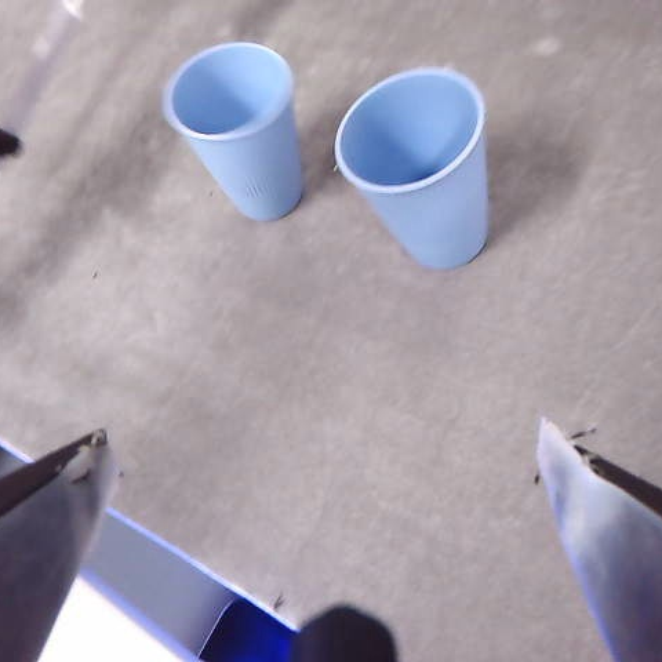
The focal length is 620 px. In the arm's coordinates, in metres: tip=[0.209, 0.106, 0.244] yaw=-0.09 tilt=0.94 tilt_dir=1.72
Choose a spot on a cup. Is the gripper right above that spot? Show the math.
Cup: pixel (229, 95)
Where the gripper would land: (470, 596)
Error right in the picture ≈ -0.123 m
Error up in the picture ≈ 0.321 m
Picture right, in the arm's axes = (cos(yaw), sin(yaw)) = (cos(-0.09), sin(-0.09)) = (0.996, -0.090)
Picture up, in the arm's axes = (-sin(yaw), cos(yaw)) = (0.090, 0.996)
Move = error right × picture right + error up × picture up = -0.123 × (0.996, -0.090) + 0.321 × (0.090, 0.996) = (-0.094, 0.331) m
Target = tip + move = (0.209, 0.106) + (-0.094, 0.331) = (0.115, 0.437) m
Distance to move = √((-0.094)² + 0.331²) = 0.344 m
Lined up (within 0.02 m)? 0.344 ≥ 0.02, so no
